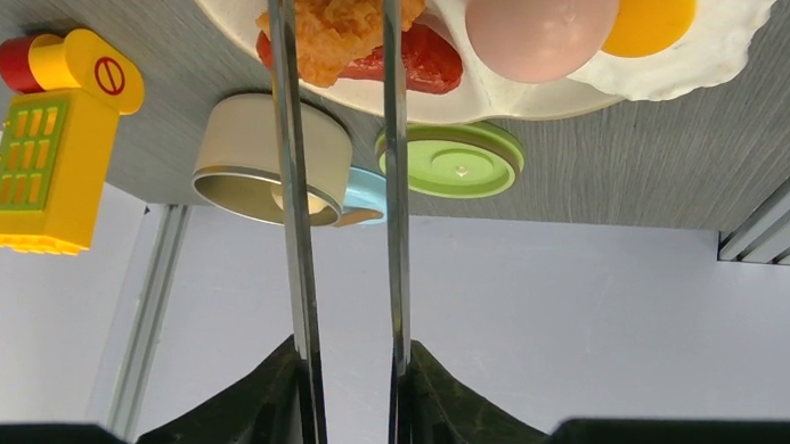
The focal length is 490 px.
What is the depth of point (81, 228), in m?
0.310
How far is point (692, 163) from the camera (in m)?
0.335
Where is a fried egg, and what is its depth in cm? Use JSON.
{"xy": [664, 29], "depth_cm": 17.3}
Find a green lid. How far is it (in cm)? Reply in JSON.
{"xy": [454, 158], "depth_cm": 36.7}
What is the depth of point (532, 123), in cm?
32.2
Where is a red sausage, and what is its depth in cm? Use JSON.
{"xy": [431, 66], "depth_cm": 22.2}
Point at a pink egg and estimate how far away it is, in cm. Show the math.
Pixel: (539, 33)
Endpoints: (470, 42), (603, 42)
Size in the image = 603 - 470 = 133 px
True size: about 4.2 cm
Distance = focal length * true size / size in the image = 490 * 4.2 / 133 = 15.5 cm
